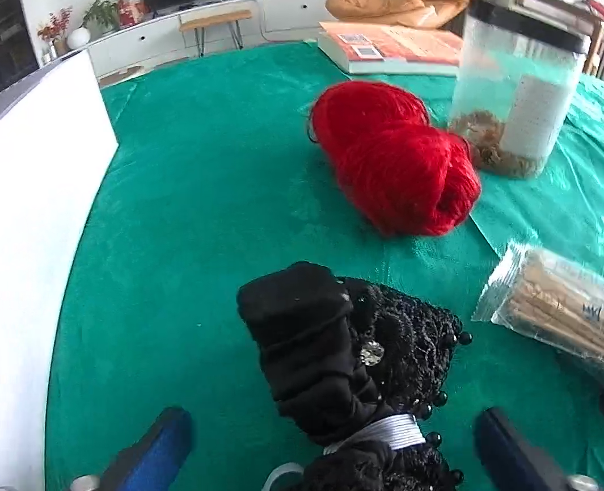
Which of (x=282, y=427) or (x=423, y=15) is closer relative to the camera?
(x=282, y=427)

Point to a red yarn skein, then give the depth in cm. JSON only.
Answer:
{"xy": [395, 159], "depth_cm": 14.9}

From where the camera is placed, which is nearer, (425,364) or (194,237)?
(425,364)

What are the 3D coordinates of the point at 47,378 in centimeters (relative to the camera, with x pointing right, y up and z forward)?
(-12.7, -5.6, 12.8)

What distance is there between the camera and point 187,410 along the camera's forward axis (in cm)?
12.0

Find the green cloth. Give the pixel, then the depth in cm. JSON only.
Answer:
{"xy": [214, 205], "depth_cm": 20.2}

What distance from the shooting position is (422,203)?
146mm

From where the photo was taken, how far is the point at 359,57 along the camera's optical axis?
1.094 feet

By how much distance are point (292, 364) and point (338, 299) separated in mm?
21

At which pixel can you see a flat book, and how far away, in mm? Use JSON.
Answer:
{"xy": [395, 49], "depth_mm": 358}

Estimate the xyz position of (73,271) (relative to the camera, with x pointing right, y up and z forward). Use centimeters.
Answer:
(-13.7, -0.9, 17.7)

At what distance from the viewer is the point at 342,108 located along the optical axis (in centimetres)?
18.0

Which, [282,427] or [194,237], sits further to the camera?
[194,237]

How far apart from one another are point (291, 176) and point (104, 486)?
0.19m

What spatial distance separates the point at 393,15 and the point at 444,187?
186.5cm

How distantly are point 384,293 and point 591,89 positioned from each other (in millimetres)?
683

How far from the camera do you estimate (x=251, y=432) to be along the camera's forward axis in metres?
0.11

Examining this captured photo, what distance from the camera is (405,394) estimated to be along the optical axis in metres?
0.09

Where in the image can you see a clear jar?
(520,85)

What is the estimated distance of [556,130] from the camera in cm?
18.6

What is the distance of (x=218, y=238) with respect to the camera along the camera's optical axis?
0.18m
